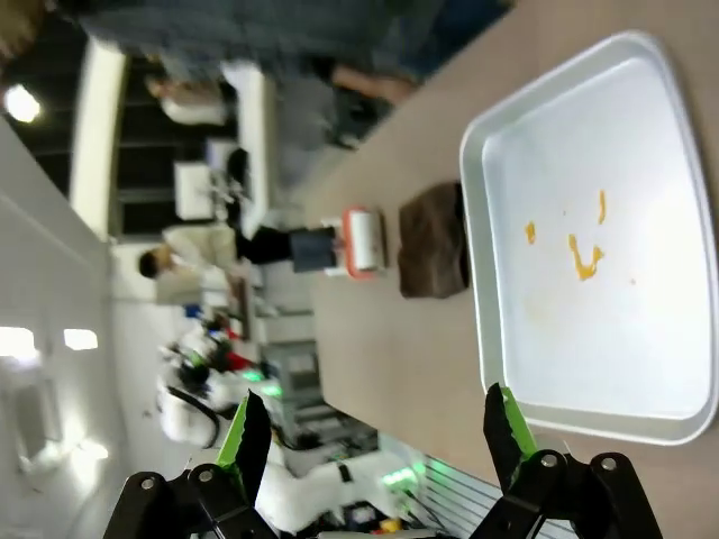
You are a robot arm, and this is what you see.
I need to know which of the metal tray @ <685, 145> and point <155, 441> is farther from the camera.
point <155, 441>
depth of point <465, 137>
0.49 metres
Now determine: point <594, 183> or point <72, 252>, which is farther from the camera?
point <72, 252>
